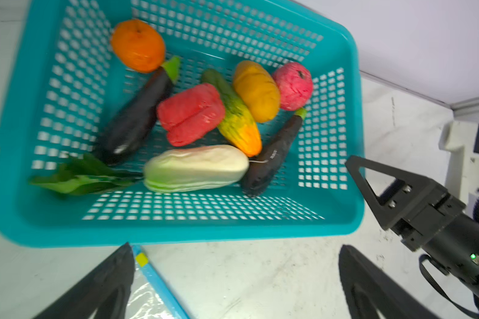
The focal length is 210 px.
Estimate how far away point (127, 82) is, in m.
0.272
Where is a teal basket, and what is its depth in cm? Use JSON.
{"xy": [223, 21], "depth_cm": 27.0}
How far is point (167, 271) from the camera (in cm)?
25.9
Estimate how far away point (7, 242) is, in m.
0.208
